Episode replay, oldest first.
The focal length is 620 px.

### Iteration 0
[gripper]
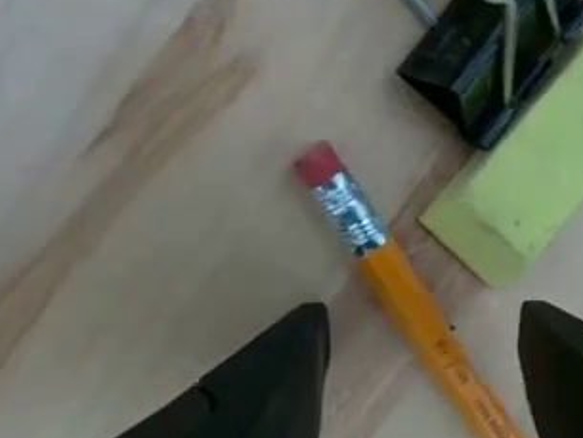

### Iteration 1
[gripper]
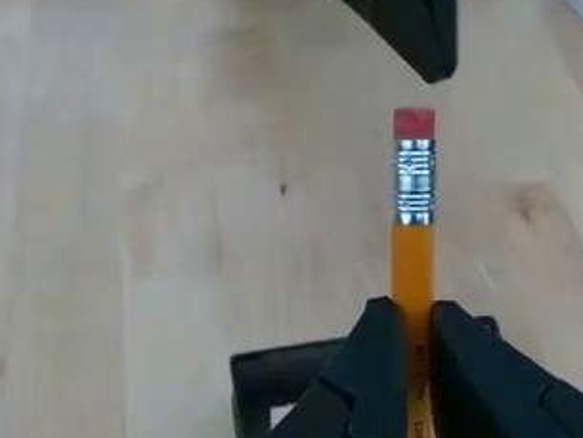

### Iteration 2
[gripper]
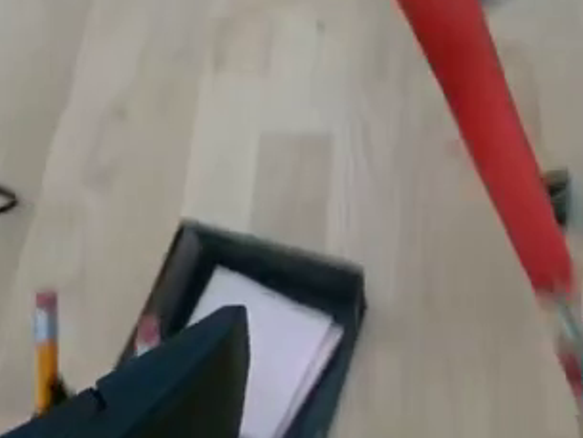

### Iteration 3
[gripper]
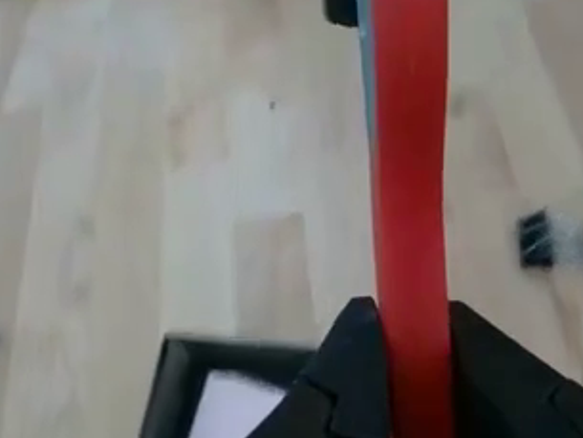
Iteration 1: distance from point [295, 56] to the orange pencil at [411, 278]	29.8 cm.
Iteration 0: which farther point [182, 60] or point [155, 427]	Point [182, 60].
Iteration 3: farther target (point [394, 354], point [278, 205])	Point [278, 205].
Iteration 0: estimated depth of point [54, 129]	11.2 cm.
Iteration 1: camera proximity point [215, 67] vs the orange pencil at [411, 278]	The orange pencil at [411, 278].
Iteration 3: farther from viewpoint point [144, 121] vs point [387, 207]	Point [144, 121].
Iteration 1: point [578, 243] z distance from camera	31.4 cm.
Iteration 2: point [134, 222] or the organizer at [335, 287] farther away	Point [134, 222].
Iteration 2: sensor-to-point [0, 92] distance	44.5 cm.
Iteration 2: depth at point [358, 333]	34.2 cm.
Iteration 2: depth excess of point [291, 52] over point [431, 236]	7.0 cm.
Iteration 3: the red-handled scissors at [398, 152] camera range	7.8 cm.
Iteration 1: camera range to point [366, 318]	9.6 cm.
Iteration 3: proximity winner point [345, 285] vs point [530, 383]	Point [530, 383].
